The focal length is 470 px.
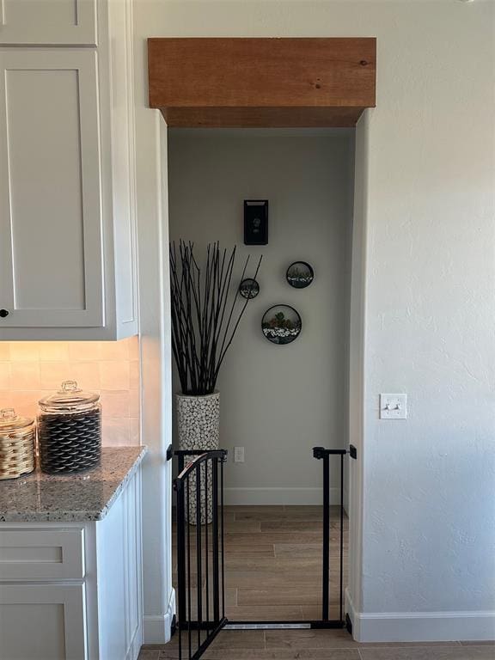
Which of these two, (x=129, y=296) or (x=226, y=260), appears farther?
(x=226, y=260)

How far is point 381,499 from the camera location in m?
2.10

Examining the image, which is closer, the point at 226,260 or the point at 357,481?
the point at 357,481

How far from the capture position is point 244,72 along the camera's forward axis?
193 centimetres

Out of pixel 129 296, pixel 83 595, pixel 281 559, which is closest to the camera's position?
pixel 83 595

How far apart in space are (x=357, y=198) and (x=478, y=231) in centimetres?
55

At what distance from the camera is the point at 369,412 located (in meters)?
2.08

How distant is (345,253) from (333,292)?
0.30 m

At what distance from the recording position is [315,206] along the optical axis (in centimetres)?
342

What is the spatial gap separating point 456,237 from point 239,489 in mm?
2409

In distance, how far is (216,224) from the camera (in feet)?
11.2

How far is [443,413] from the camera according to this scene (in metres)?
2.10

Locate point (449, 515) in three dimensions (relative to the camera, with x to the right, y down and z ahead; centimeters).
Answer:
(92, 84, 211)

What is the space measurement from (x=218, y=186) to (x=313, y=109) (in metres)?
1.51

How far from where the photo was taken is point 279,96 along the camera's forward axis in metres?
1.94

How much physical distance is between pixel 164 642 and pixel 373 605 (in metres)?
0.96

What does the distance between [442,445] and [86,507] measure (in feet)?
4.98

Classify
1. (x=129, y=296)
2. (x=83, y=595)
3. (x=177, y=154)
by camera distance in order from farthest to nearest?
(x=177, y=154), (x=129, y=296), (x=83, y=595)

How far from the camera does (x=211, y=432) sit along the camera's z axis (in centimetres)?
316

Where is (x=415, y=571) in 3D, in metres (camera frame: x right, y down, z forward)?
(0.76, 1.10, 2.12)

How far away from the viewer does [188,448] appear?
313 cm

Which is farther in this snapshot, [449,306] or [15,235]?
[449,306]

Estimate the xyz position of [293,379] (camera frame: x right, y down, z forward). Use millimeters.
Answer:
(344, 369, 3480)
